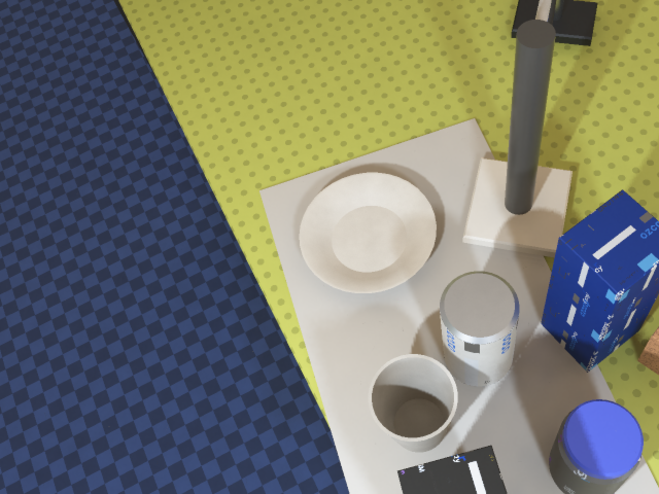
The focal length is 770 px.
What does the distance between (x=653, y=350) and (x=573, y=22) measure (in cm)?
41.9

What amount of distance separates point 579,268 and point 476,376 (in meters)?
0.16

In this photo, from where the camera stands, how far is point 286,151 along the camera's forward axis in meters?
0.89

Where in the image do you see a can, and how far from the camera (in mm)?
[479, 327], 619 mm

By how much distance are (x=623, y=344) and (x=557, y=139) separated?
0.24 metres

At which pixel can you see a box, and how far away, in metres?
(607,278), 0.561 metres

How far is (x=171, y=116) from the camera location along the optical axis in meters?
1.87

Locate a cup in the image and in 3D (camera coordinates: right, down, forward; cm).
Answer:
(413, 400), at (7.9, 14.5, 72.1)

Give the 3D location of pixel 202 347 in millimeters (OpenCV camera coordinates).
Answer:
(-258, 204, 1569)

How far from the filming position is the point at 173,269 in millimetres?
1667

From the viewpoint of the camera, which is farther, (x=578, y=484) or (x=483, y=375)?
(x=483, y=375)

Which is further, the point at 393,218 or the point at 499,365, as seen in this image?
the point at 393,218

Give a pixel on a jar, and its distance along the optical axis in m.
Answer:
[595, 449], 0.573 m

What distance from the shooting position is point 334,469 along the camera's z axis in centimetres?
140.9

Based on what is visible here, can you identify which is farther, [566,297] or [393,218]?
[393,218]

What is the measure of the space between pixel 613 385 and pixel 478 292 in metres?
0.18

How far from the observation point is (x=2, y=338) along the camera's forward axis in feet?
5.43

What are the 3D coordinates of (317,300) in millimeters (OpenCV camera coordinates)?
(-12, 55, 791)

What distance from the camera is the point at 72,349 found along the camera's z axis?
1.62 m

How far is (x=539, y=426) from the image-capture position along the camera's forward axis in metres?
0.69

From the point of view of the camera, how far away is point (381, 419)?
65.8 cm
